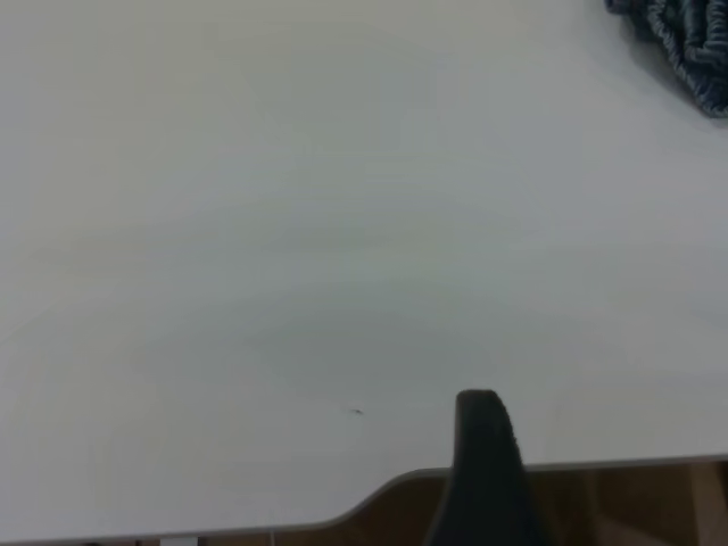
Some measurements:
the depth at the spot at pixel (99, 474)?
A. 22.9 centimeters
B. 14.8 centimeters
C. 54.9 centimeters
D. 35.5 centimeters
D

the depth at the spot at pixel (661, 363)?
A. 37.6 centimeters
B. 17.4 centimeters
A

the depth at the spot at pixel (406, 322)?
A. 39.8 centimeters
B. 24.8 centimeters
A

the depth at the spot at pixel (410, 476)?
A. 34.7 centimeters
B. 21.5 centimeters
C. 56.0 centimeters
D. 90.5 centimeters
A

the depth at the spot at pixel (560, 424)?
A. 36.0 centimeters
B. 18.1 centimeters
A

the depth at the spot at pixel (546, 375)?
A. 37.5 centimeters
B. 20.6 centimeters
A

